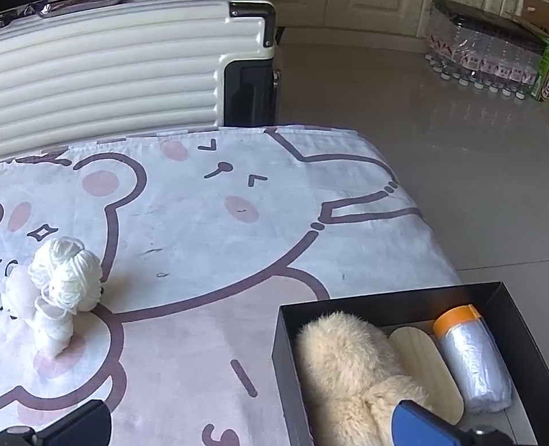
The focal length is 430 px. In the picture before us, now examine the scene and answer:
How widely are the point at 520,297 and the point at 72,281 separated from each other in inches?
26.57

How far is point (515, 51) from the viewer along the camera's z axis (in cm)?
118.7

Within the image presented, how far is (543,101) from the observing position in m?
1.36

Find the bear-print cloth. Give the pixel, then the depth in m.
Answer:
[196, 242], 0.419 m

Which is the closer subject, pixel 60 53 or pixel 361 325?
pixel 361 325

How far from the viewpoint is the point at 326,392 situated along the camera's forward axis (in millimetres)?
246

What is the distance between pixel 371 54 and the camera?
4.494 feet

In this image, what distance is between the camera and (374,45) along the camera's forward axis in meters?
1.41

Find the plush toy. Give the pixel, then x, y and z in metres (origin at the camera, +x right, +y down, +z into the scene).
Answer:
(355, 374), at (0.051, 0.092, 0.249)

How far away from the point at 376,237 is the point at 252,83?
0.875 feet

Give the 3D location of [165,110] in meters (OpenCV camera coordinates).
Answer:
(-0.141, -0.153, 0.541)

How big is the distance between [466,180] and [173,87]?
654 millimetres

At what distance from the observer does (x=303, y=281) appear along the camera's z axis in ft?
1.29

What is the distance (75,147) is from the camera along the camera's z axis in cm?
51.9

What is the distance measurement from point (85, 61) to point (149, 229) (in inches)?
9.28

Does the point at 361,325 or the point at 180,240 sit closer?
the point at 361,325

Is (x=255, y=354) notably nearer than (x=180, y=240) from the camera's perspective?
Yes

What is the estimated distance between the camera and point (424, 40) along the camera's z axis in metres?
1.42

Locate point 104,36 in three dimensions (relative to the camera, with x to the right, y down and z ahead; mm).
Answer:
(-195, -232, 450)
